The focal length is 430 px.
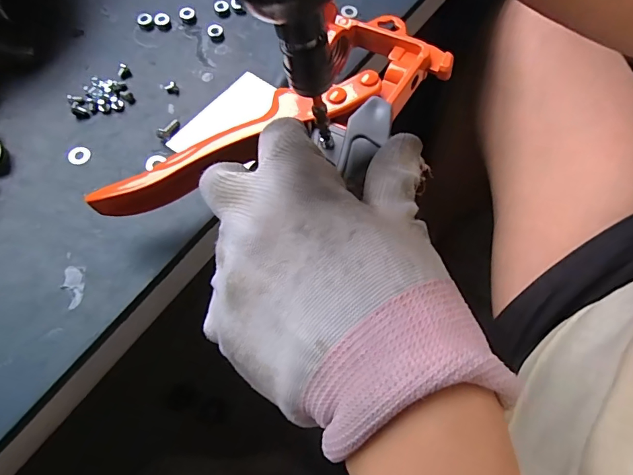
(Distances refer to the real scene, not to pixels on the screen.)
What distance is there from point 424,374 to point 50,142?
258 millimetres

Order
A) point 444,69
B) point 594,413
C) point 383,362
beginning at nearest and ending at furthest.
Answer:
1. point 383,362
2. point 444,69
3. point 594,413

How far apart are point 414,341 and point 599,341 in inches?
9.05

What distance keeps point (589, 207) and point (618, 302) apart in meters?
0.096

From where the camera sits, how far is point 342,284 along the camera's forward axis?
12.9cm

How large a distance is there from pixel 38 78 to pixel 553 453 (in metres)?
0.399

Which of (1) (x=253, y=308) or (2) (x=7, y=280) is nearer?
(1) (x=253, y=308)

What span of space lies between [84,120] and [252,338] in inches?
8.13

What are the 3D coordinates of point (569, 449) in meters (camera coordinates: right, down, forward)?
(0.148, 0.124, 0.250)

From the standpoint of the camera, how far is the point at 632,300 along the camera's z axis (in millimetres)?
303

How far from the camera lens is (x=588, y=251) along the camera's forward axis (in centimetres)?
36.2

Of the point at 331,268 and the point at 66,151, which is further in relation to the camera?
the point at 66,151

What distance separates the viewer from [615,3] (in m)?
0.174

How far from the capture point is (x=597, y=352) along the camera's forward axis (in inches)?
10.95

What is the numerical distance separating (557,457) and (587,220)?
0.206 metres

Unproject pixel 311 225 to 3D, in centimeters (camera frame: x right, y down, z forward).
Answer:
(-0.2, -0.4, 13.5)

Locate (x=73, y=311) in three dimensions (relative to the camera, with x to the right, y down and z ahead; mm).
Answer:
(-125, 38, 220)

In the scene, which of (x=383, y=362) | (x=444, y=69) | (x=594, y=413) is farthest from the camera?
(x=594, y=413)

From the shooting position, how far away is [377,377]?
12.2 cm

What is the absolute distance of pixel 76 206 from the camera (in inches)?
9.61

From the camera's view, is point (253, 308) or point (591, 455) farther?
point (591, 455)

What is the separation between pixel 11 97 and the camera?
27.4cm

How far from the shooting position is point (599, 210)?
0.363 metres
